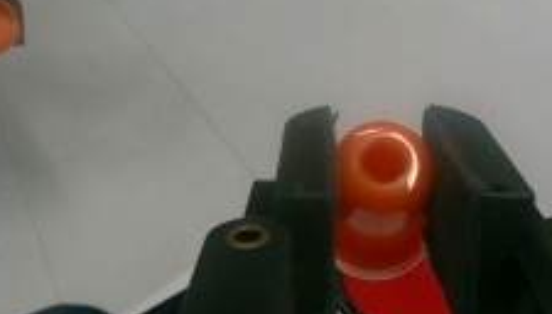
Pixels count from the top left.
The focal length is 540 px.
1. From where this photo was taken, how far away is the point at (273,47)? (in millimeters) Use a full sentence.
From the viewpoint of this photo, the point at (273,47) is 315 mm away.
2. Can you measure the point at (143,268) to the point at (482,116)? (in millimeters) Use a full sentence.
Going straight from the point at (143,268) to the point at (482,116) covers 165 mm.
3. How much distance separates the camera from the point at (114,268)? (in millimeters) Use a full sentence.
Along the camera's viewing axis, the point at (114,268) is 227 mm out.
4. Report the depth value at the point at (8,141). (in millimeters) Use a full sentence.
The estimated depth of the point at (8,141) from the camera is 297 mm.
5. How far is it from the point at (273,47) over to the point at (8,141)? (in millimeters) Use a full sentence.
The distance of the point at (273,47) from the point at (8,141) is about 151 mm.
6. The point at (52,244) to the point at (172,251), how far? (in millimeters) Use a full sentence.
In the real scene, the point at (52,244) and the point at (172,251) are separated by 55 mm, point to point.
7. Find the depth of the point at (172,251). (in millimeters) Use a full sentence.
The z-distance from the camera to the point at (172,251) is 227 mm.
